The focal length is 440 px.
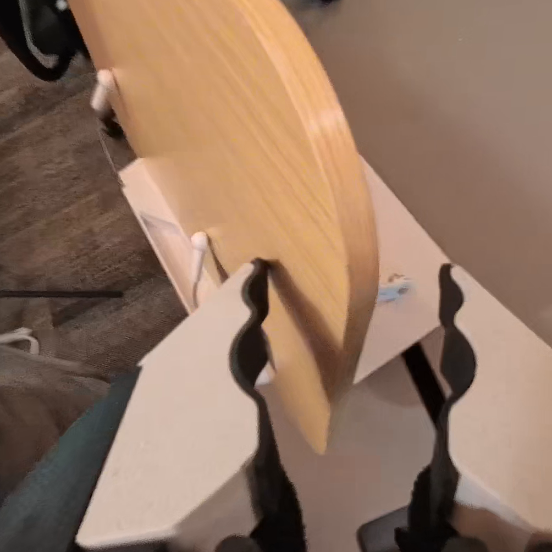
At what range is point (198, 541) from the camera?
2.53 inches

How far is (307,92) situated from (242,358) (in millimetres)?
56

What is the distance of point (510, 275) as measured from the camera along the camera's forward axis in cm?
36.6

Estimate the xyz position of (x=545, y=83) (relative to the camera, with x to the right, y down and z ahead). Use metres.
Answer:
(0.275, -0.196, 0.422)

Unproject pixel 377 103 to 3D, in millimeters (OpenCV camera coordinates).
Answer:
(117, -190, 493)

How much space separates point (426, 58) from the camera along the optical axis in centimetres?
48.9

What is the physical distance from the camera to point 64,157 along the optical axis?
6.448ft

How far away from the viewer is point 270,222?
0.427ft

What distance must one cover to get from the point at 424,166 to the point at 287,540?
372 mm

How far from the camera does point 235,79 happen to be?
4.35 inches

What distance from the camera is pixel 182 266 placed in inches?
12.81

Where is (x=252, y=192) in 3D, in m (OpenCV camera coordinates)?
(-0.005, -0.024, 0.135)

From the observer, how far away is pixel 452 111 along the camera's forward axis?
45.2 cm

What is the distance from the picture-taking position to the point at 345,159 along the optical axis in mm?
87
